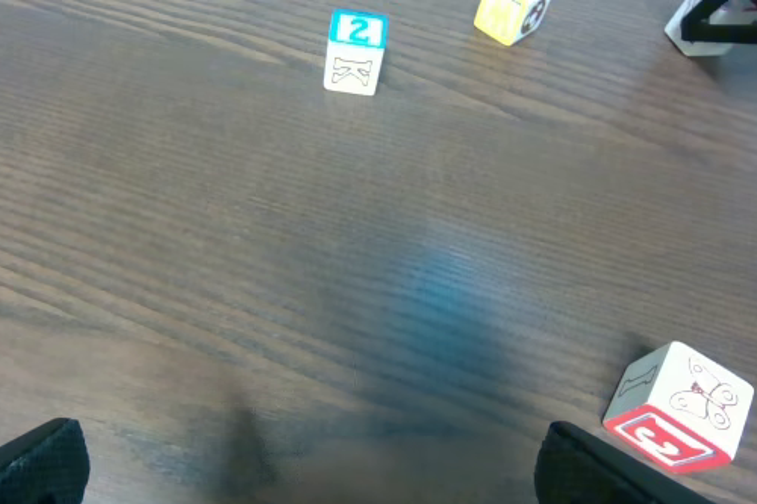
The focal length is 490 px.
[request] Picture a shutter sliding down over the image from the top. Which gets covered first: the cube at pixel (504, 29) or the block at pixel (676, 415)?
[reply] the cube
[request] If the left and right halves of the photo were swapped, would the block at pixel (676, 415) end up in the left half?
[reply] yes
